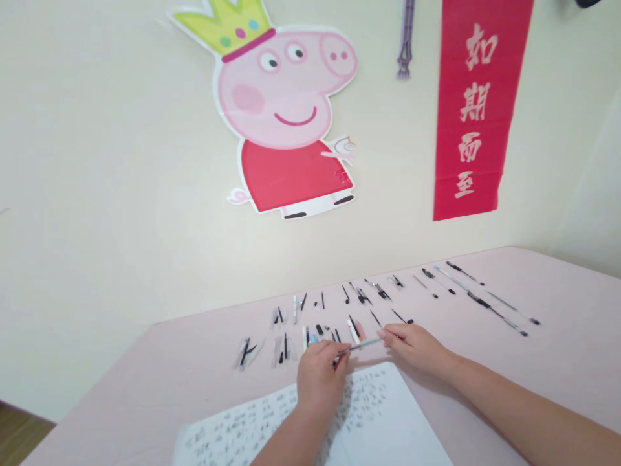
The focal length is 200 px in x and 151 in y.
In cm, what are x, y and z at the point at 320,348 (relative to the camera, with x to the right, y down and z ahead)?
(1.9, 25.9, 33.8)

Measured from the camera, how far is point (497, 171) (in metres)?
0.504

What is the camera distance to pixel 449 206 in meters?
0.539

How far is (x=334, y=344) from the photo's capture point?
13.55 inches

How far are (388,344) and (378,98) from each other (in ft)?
2.040

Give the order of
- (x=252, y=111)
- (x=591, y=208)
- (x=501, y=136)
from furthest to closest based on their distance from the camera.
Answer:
(x=591, y=208)
(x=501, y=136)
(x=252, y=111)

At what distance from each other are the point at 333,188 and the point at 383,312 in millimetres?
416

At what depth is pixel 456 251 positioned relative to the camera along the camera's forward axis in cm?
62.8

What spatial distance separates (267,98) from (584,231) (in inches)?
41.32

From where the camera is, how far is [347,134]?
1.425 ft

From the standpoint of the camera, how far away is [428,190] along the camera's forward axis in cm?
51.6

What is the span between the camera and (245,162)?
44.7 cm

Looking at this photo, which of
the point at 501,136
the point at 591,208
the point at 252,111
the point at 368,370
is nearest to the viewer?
the point at 368,370

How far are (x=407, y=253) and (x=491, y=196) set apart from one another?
0.329 m

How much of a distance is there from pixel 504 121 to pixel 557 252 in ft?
2.054

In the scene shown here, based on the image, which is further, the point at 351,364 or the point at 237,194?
the point at 237,194

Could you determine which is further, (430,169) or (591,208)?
(591,208)

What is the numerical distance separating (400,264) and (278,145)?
1.824 ft

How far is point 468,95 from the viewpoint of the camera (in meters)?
0.414

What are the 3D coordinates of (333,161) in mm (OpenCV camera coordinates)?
(53, -211, 454)

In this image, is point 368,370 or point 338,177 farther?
point 338,177

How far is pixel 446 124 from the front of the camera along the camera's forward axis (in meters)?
0.441

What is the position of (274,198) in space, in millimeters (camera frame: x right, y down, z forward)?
(-79, -104, 485)
